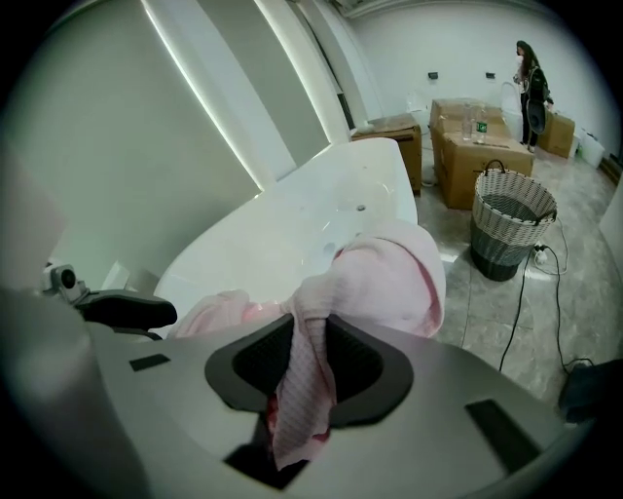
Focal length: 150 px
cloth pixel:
column 390, row 274
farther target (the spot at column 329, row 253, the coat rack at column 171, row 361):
not in the image
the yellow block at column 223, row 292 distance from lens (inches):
yellow block not found
